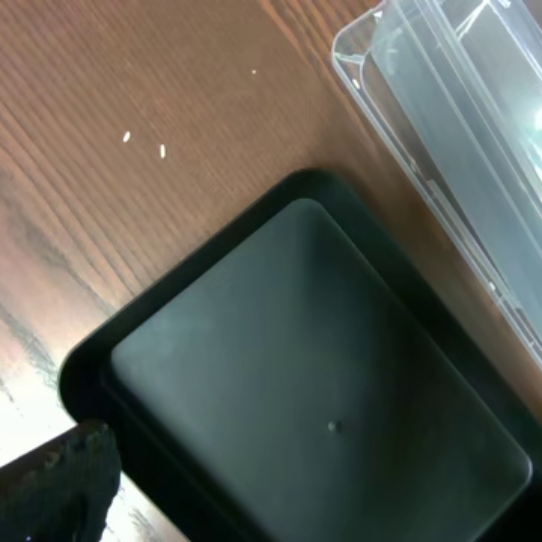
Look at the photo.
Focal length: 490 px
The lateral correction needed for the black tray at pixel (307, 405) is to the left.
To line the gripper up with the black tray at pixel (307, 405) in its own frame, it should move 1.7 centimeters to the left and 13.5 centimeters down.
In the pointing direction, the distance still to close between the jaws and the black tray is 16.4 centimeters.
